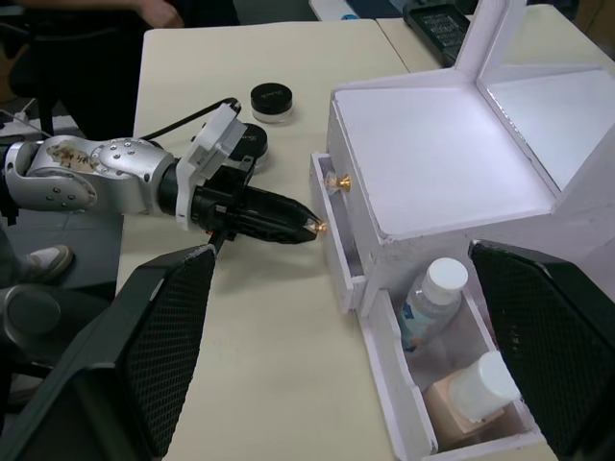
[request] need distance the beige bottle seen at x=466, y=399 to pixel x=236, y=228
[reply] approx. 0.206 metres
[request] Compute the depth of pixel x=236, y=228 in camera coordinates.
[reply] approx. 0.314 metres
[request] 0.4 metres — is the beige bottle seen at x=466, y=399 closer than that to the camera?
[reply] yes
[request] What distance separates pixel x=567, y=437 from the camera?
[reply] approx. 0.067 metres
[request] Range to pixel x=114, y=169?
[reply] approx. 0.304 metres
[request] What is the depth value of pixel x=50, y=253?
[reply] approx. 1.124 metres
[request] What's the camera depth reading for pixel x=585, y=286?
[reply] approx. 0.069 metres
